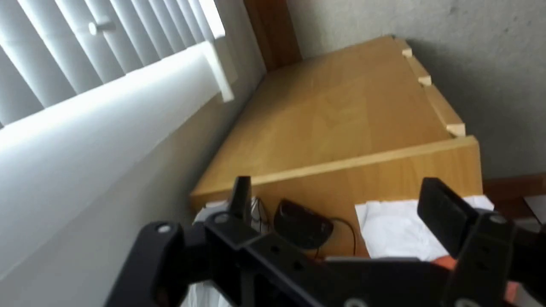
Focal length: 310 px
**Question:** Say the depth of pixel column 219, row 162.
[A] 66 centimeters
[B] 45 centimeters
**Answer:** [A]

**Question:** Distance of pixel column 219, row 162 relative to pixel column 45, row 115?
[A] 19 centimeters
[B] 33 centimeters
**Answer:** [B]

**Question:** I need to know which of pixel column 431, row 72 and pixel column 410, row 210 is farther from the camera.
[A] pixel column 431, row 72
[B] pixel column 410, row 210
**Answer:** [A]

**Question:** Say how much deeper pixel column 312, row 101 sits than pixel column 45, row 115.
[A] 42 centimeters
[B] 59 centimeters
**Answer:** [A]

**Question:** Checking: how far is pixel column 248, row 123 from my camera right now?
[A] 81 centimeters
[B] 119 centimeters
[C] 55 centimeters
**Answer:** [A]

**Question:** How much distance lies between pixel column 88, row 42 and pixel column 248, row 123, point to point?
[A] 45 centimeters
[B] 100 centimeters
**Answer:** [A]

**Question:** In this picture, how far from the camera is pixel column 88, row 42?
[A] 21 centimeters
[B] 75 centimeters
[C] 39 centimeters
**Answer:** [C]

